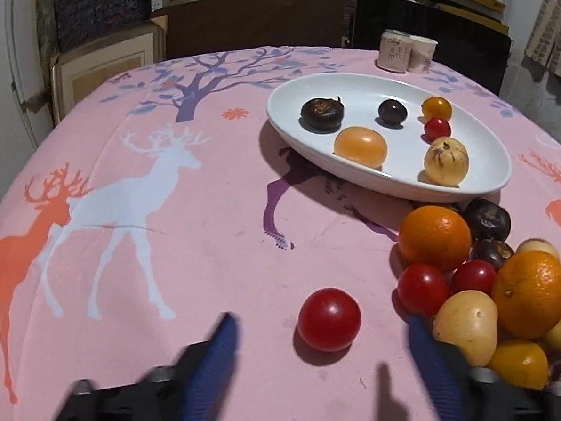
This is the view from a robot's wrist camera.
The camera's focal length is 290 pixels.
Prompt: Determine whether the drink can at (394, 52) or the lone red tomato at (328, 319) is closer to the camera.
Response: lone red tomato

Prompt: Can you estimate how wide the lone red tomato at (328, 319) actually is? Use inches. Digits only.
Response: 1.1

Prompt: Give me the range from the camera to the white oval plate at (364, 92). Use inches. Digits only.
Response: 13.6

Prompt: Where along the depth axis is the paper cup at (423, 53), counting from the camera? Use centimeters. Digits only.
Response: 49.8

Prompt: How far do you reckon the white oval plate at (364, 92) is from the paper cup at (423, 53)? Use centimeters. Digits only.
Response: 30.8

